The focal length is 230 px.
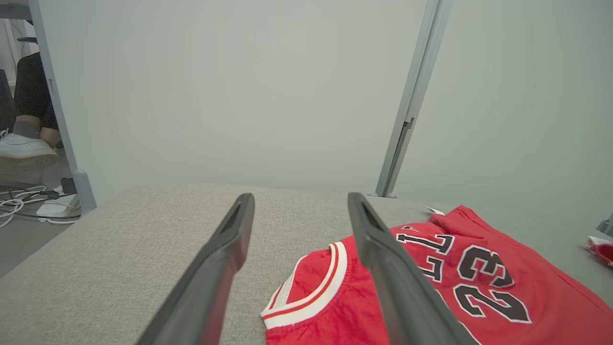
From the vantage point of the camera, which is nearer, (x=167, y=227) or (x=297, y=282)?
(x=297, y=282)

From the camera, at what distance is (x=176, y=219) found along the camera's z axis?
34.0 centimetres

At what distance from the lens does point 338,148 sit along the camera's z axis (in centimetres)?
72.9

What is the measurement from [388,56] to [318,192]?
0.44 m

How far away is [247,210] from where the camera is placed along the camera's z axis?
9.3 cm

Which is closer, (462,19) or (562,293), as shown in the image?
(562,293)

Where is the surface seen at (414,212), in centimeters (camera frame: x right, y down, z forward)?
(20.5, 5.4, 44.5)

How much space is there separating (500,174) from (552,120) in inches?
8.73

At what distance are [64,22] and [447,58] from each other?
0.99m

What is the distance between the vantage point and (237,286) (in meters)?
0.24

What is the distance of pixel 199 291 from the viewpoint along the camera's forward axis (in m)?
0.06

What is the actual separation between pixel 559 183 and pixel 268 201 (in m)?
1.06

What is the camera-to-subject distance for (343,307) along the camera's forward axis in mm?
216

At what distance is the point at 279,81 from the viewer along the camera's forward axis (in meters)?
0.64

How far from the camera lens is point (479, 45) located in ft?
2.06

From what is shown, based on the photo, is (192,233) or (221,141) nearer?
(192,233)

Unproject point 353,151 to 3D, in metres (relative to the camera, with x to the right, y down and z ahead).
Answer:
(0.147, -0.100, 0.737)

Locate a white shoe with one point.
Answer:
(23, 149)
